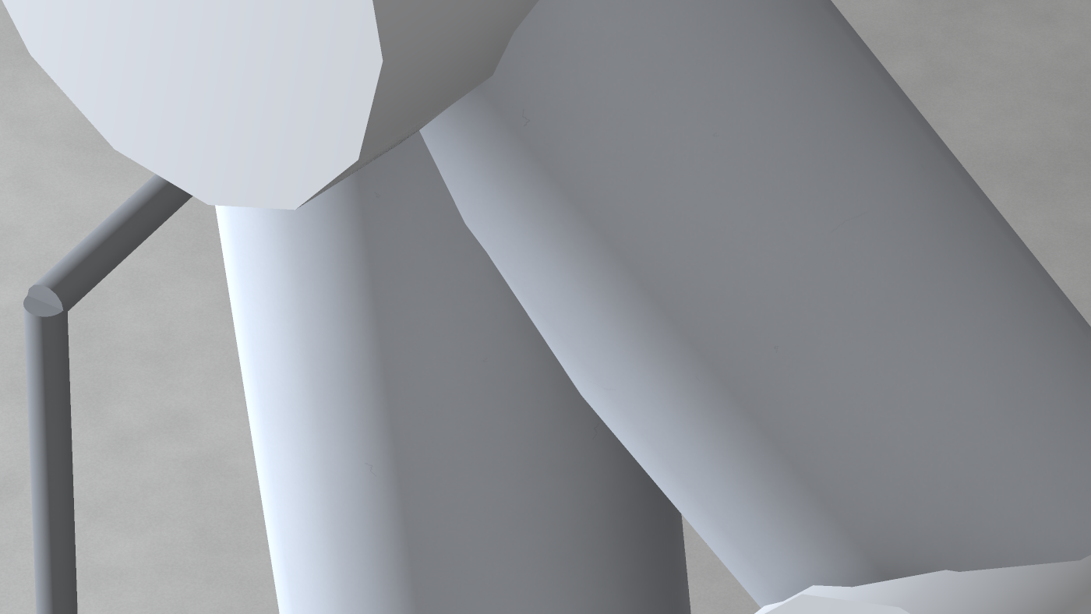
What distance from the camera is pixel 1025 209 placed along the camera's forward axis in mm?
1518

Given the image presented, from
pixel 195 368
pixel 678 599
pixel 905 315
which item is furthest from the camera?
pixel 195 368

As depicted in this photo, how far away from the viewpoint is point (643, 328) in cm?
78.8

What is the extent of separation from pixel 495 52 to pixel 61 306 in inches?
13.14

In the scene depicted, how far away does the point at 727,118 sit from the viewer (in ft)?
2.544

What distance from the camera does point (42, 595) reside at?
113.5 centimetres

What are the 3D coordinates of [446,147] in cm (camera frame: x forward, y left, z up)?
(78.2, 1.8, 2.9)

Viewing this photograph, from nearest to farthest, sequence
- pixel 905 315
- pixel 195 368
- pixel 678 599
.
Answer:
pixel 905 315 → pixel 678 599 → pixel 195 368

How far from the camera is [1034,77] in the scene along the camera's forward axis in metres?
1.580

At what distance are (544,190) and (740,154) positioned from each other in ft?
0.117

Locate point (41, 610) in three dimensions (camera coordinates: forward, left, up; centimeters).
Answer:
(113.9, 13.2, -7.9)

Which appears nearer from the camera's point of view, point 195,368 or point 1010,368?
point 1010,368

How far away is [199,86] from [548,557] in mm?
126

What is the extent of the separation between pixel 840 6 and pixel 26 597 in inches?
16.85

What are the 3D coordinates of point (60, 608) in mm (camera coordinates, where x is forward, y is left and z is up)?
(1137, 127, -79)

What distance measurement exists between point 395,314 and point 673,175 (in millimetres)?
63

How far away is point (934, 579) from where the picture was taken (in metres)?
0.799

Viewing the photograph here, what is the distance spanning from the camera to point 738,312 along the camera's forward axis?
78.3 centimetres

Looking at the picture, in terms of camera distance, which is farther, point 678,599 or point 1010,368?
point 678,599

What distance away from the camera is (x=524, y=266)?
79.3cm

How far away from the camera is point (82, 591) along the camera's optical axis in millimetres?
1346
